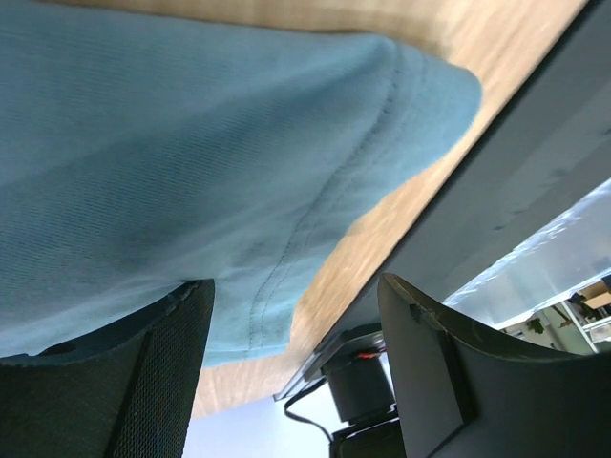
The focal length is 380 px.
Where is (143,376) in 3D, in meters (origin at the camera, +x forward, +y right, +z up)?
(0.081, -0.035, -0.032)

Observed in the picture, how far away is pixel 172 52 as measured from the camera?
66mm

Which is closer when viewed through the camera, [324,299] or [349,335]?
[324,299]

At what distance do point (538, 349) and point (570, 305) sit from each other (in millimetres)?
3929

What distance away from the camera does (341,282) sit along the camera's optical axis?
214 millimetres

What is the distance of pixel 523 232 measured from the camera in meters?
0.226

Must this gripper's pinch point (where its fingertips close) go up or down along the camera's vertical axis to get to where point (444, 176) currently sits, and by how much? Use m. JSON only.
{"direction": "up", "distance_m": 0.039}

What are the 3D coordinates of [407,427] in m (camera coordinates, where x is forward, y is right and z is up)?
(0.110, 0.030, -0.058)

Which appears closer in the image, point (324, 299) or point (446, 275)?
point (324, 299)

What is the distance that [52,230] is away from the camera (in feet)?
0.288

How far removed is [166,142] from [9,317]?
0.233 feet

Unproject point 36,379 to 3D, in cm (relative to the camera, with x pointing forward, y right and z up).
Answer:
(4.8, -3.5, -1.9)

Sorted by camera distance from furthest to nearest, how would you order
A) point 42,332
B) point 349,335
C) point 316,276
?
point 349,335, point 316,276, point 42,332

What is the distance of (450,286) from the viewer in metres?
0.289

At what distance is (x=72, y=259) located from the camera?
0.096 m

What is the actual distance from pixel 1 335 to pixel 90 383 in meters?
0.076

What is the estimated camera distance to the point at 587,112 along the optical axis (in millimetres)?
128

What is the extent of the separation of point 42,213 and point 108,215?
0.013 metres

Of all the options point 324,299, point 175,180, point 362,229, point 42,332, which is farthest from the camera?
point 324,299

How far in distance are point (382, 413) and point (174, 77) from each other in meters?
0.380

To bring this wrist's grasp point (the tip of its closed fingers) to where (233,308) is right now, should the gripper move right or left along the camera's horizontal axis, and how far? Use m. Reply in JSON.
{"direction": "left", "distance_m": 0.028}

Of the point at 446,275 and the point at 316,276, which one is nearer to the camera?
the point at 316,276

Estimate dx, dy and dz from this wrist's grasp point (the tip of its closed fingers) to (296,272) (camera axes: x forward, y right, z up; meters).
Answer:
(0.003, -0.001, 0.002)

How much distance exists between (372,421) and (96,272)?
0.341m

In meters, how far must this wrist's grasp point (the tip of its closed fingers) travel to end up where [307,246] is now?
0.017

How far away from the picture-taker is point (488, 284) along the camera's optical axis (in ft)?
1.055

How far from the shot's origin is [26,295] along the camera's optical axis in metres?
0.098
